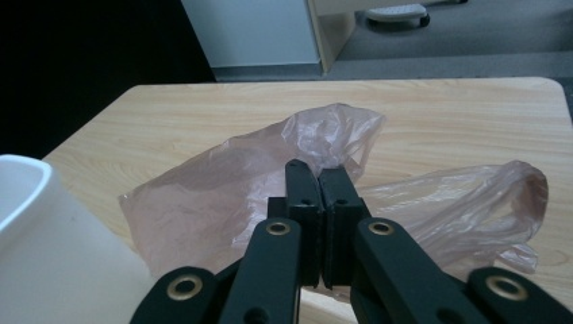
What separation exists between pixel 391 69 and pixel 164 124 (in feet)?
4.50

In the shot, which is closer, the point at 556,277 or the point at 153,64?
the point at 556,277

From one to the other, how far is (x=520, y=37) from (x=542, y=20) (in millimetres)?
175

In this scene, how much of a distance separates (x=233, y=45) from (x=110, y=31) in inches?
26.79

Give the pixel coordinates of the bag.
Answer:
[223,196]

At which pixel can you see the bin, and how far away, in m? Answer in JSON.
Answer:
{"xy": [42, 236], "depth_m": 0.183}

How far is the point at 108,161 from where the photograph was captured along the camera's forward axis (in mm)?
496

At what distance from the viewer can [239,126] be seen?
46.0 centimetres

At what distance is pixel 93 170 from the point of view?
487 mm

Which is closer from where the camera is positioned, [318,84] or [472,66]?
[318,84]

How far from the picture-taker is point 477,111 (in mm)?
341

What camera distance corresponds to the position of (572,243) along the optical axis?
0.22m

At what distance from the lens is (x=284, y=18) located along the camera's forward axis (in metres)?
1.58

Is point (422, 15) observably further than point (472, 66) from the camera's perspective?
Yes

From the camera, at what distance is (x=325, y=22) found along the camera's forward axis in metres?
1.62

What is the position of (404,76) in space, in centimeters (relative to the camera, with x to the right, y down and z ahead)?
(61.2, -44.3, 149.5)

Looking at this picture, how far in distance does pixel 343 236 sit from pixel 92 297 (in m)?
0.23

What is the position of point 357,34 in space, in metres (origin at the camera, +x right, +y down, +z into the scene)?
(0.490, -0.872, 1.983)

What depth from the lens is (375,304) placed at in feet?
0.22
